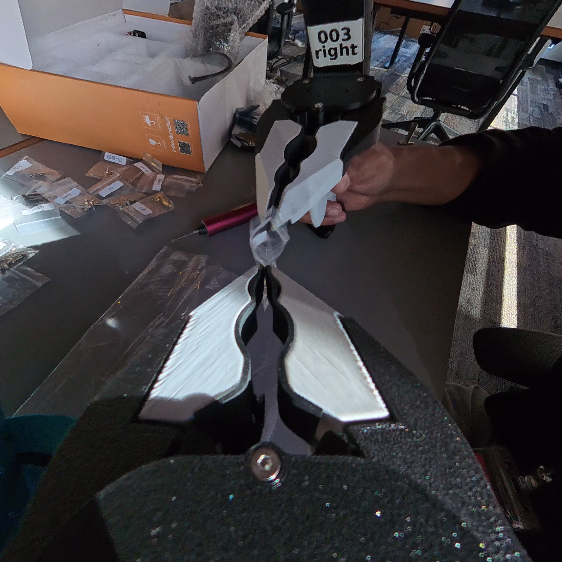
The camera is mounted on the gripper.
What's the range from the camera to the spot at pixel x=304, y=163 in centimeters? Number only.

17.1

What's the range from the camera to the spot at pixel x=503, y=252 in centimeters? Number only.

154.4

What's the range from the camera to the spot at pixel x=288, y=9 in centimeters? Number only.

181.9

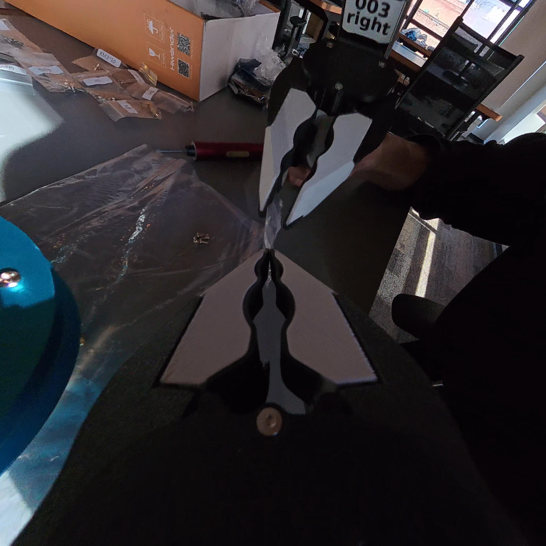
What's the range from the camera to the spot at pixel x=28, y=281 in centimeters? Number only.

8.3

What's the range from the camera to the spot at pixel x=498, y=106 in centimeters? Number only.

423.7

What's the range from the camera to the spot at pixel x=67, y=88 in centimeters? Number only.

25.4

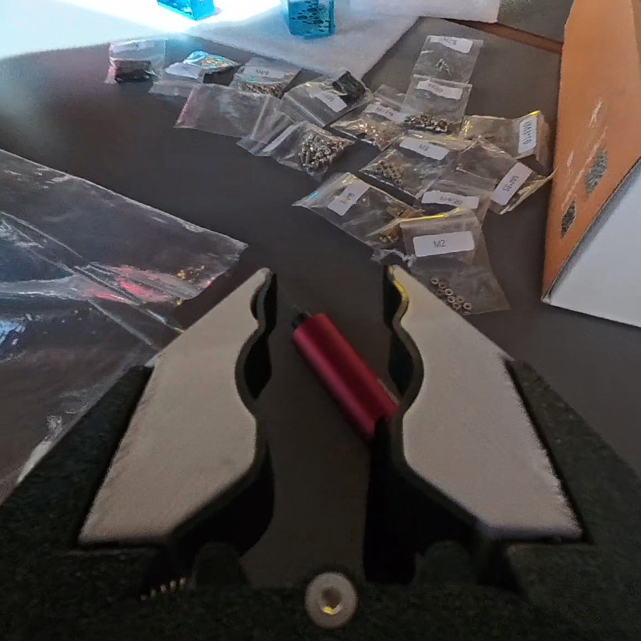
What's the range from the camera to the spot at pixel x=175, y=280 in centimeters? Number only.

21.7

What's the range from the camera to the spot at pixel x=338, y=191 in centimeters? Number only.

24.4

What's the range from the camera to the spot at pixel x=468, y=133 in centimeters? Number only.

27.7

